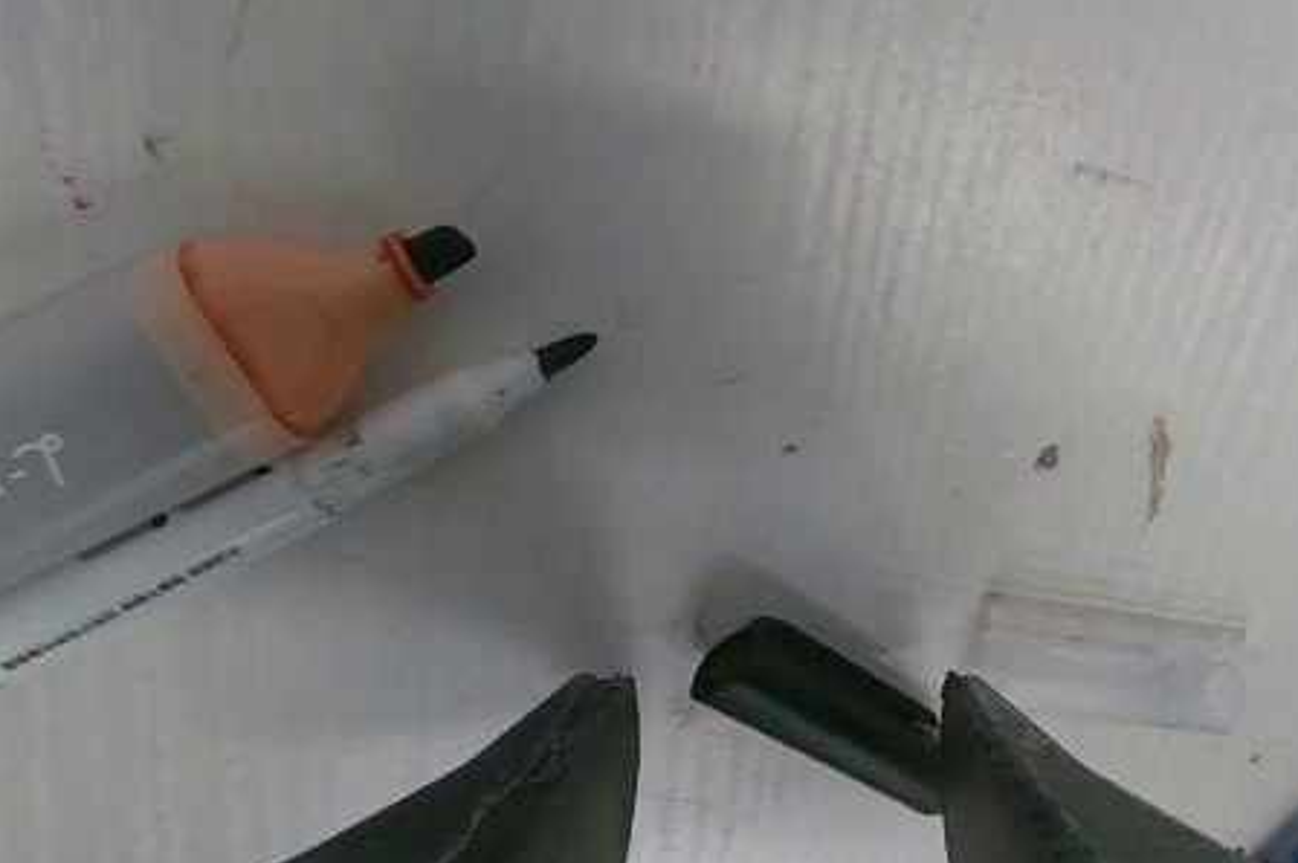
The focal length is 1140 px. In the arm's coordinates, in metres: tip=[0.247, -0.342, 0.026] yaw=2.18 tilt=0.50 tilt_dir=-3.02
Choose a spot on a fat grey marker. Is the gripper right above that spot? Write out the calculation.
Fat grey marker: at (30, 479)
Where the gripper would land: (781, 692)
Error right in the picture ≈ -0.079 m
Error up in the picture ≈ 0.038 m
Picture right, in the arm's axes = (cos(yaw), sin(yaw)) = (cos(2.18), sin(2.18)) = (-0.572, 0.820)
Picture up, in the arm's axes = (-sin(yaw), cos(yaw)) = (-0.820, -0.572)
Move = error right * picture right + error up * picture up = -0.079 * (-0.572, 0.820) + 0.038 * (-0.820, -0.572) = (0.014, -0.087) m
New position = tip + move = (0.247, -0.342) + (0.014, -0.087) = (0.261, -0.429) m
Distance to move = sqrt(0.014^2 + (-0.087)^2) = 0.088 m
Lined up (within 0.02 m)? 0.088 >= 0.02, so no
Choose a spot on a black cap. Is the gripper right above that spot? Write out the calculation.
Black cap: at (827, 710)
Where the gripper would land: (781, 692)
Error right in the picture ≈ 0.007 m
Error up in the picture ≈ -0.005 m
Picture right, in the arm's axes = (cos(yaw), sin(yaw)) = (cos(2.18), sin(2.18)) = (-0.572, 0.820)
Picture up, in the arm's axes = (-sin(yaw), cos(yaw)) = (-0.820, -0.572)
Move = error right * picture right + error up * picture up = 0.007 * (-0.572, 0.820) + (-0.005) * (-0.820, -0.572) = (0.000, 0.009) m
New position = tip + move = (0.247, -0.342) + (0.000, 0.009) = (0.247, -0.333) m
Distance to move = sqrt(0.000^2 + 0.009^2) = 0.009 m
Lined up (within 0.02 m)? 0.009 < 0.02, so yes
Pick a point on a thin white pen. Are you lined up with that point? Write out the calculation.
Thin white pen: at (233, 522)
Where the gripper would land: (781, 692)
Error right in the picture ≈ -0.062 m
Error up in the picture ≈ 0.030 m
Picture right, in the arm's axes = (cos(yaw), sin(yaw)) = (cos(2.18), sin(2.18)) = (-0.572, 0.820)
Picture up, in the arm's axes = (-sin(yaw), cos(yaw)) = (-0.820, -0.572)
Move = error right * picture right + error up * picture up = -0.062 * (-0.572, 0.820) + 0.030 * (-0.820, -0.572) = (0.011, -0.068) m
New position = tip + move = (0.247, -0.342) + (0.011, -0.068) = (0.258, -0.410) m
Distance to move = sqrt(0.011^2 + (-0.068)^2) = 0.069 m
Lined up (within 0.02 m)? 0.069 >= 0.02, so no
